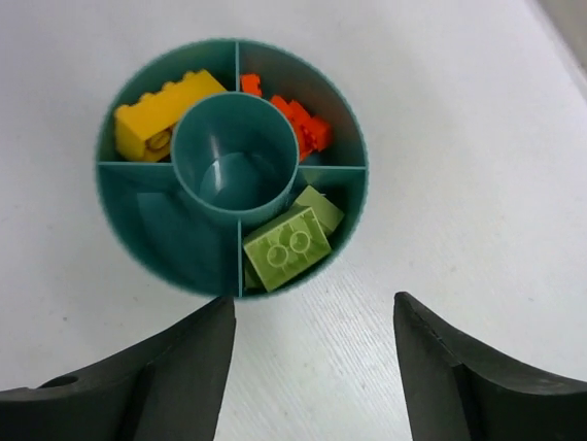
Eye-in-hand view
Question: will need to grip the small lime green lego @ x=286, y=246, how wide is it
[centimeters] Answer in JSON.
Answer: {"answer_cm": 4.6}

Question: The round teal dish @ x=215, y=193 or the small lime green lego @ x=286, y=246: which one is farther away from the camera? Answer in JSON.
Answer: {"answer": "round teal dish"}

